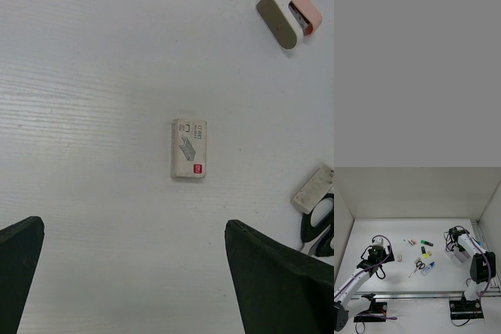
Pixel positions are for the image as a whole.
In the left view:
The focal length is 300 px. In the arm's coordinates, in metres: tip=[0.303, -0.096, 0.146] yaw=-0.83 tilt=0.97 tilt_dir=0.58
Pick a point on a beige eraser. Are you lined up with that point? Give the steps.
Beige eraser: pixel (317, 188)
Going straight down, the gripper lands at: (106, 218)
Gap right in the image: about 0.210 m
Gap up in the image: about 0.029 m
Image right, in the arm's axes = (cos(yaw), sin(yaw)) = (cos(-0.83), sin(-0.83)) = (0.675, -0.738)
Image up, in the arm's axes = (-sin(yaw), cos(yaw)) = (0.738, 0.675)
Move = gap right * image right + gap up * image up = 0.210 * (0.675, -0.738) + 0.029 * (0.738, 0.675) = (0.163, -0.135) m
Goal = tip + move = (0.303, -0.096) + (0.163, -0.135) = (0.466, -0.231) m
Length of the move = sqrt(0.163^2 + (-0.135)^2) = 0.212 m
Lined up (within 0.02 m)? 0.212 >= 0.02, so no
